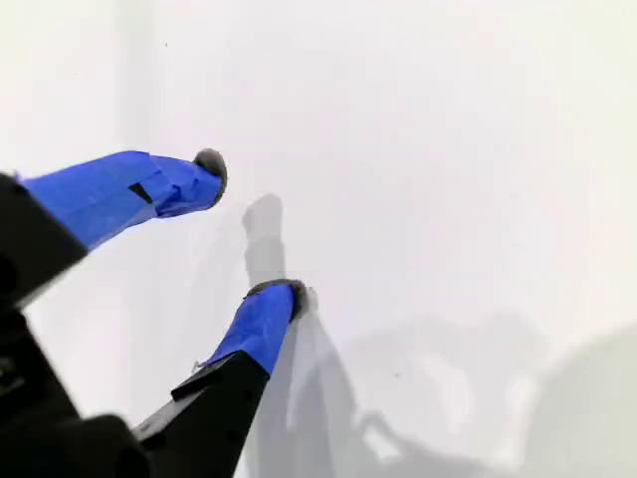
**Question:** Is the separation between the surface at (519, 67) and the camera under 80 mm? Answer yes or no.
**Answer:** no

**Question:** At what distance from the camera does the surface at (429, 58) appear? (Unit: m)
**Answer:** 0.122 m

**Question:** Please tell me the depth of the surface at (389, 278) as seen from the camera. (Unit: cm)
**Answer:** 12.4 cm

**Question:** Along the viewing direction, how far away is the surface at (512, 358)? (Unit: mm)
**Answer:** 105 mm

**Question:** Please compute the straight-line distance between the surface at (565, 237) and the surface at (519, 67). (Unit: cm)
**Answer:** 4.2 cm

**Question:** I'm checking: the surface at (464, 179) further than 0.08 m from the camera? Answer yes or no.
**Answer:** yes

